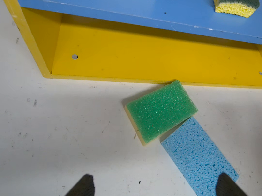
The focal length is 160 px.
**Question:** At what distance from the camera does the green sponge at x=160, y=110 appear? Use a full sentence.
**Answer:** The depth of the green sponge at x=160, y=110 is 27.6 centimeters.

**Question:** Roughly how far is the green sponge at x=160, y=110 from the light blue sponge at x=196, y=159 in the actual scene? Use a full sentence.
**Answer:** The green sponge at x=160, y=110 and the light blue sponge at x=196, y=159 sit about 9.5 centimeters from each other.

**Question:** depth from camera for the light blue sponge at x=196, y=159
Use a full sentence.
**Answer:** Seen from the camera, the light blue sponge at x=196, y=159 lies at a depth of 25.9 centimeters.

